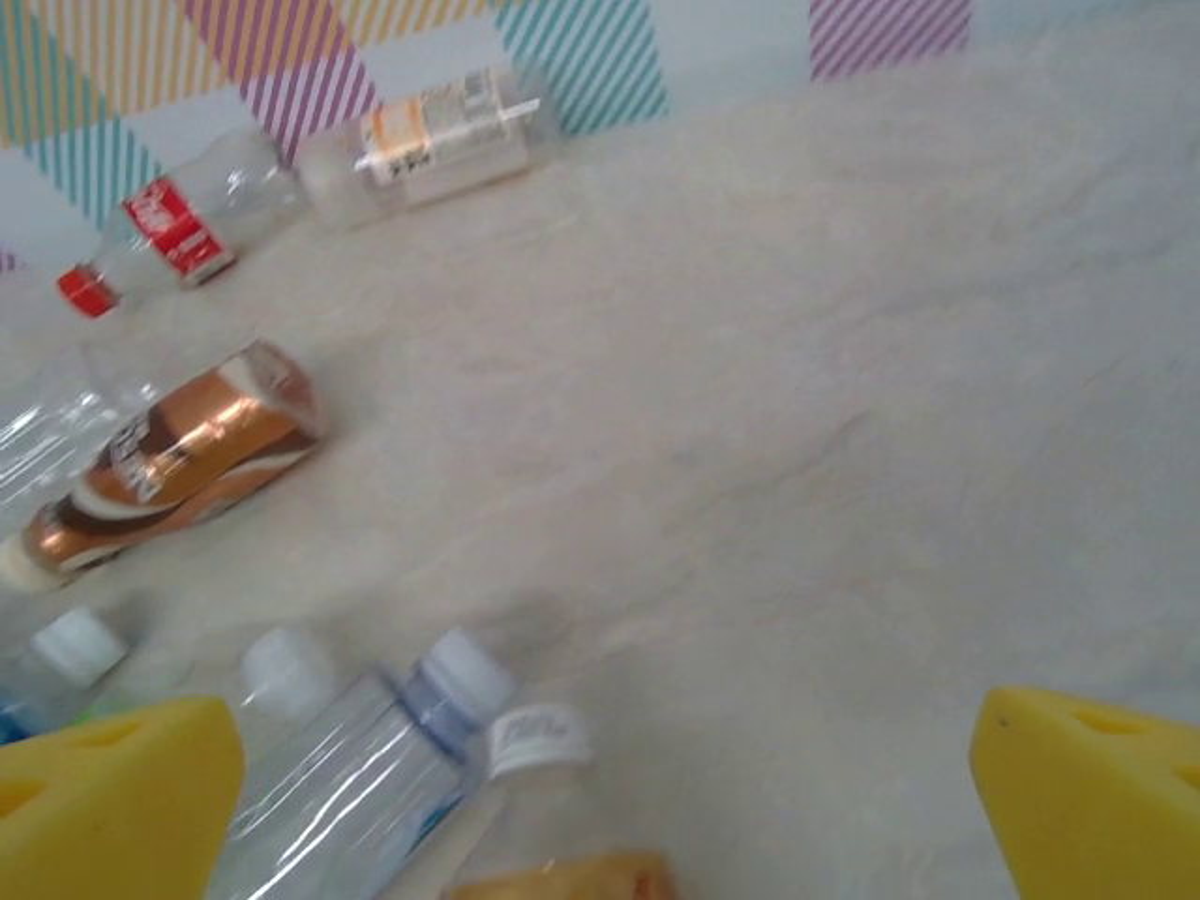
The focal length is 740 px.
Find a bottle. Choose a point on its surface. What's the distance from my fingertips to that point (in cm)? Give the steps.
Where the fingertips would meet: at (603, 730), depth ≈ 9.3 cm
Bottle: at (405, 767), depth ≈ 23.4 cm
Forward = object depth - fingertip depth = 23.4 - 9.3 = 14.1 cm
Right of the fingertips ≈ -6.1 cm
Down from the fingertips ≈ 6.6 cm
Total distance = √(forward² + right² + down²) = √(14.1² + (-6.1)² + 6.6²) = 16.7 cm
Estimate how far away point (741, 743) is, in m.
0.24
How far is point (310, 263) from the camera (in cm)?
46.4
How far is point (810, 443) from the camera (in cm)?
29.7
